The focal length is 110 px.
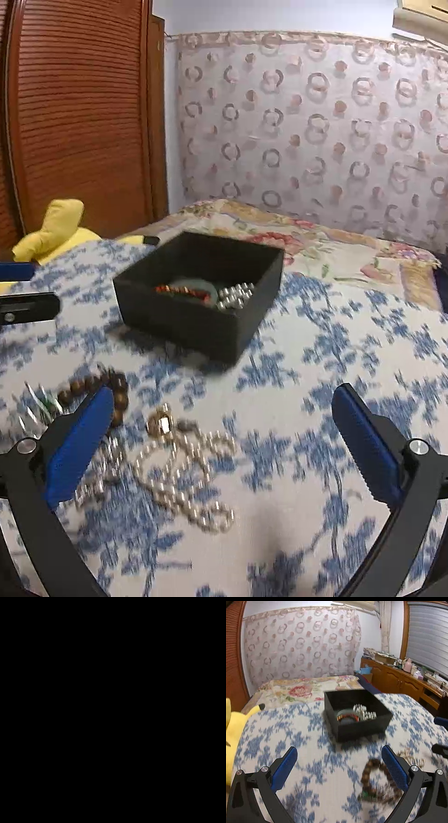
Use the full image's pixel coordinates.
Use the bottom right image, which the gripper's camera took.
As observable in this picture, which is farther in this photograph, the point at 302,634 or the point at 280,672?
the point at 280,672

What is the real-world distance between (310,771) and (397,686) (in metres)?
1.629

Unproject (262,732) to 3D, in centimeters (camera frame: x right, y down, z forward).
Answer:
(-19.0, 4.9, 21.6)

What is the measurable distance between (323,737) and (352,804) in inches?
5.83

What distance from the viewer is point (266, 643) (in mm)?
1266

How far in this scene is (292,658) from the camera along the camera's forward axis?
1653mm

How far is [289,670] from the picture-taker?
176.0 centimetres

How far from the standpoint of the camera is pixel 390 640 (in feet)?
5.311

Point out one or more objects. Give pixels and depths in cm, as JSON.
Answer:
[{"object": "blue-flowered cover", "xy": [299, 737], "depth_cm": 21.5}]

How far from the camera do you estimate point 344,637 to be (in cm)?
169.6

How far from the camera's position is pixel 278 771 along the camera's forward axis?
2.55 inches

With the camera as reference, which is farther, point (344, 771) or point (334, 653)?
point (334, 653)

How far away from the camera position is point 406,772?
58 millimetres

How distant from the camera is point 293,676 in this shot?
1.853 m

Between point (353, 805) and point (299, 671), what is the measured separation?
6.928 feet

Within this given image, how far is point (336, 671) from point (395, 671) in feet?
3.951

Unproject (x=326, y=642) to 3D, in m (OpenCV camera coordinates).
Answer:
(-0.202, -1.340, 1.684)

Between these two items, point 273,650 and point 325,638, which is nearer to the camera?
point 273,650
